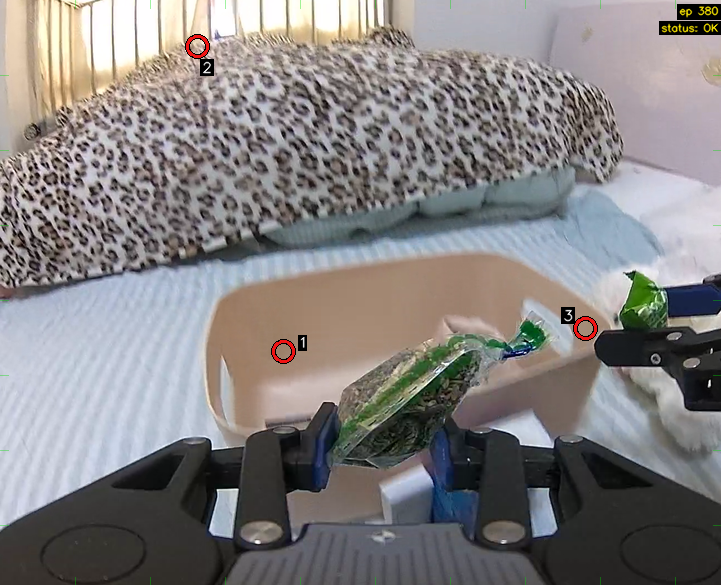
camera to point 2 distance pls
134.1 centimetres
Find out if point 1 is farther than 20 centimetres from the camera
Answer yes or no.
yes
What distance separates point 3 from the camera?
30.7 centimetres
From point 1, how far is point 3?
28.1 centimetres
